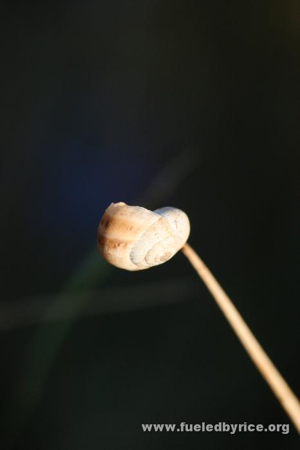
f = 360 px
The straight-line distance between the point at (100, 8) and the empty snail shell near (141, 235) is 4.8 cm.
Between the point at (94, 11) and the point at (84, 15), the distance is 0.2 cm.
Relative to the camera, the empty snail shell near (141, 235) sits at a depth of 5.0 cm.
